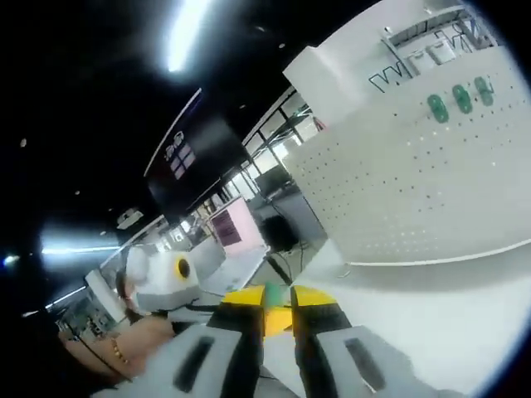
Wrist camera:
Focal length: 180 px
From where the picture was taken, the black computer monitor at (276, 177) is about 3.03 metres away.
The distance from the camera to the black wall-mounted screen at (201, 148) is 0.57 metres.
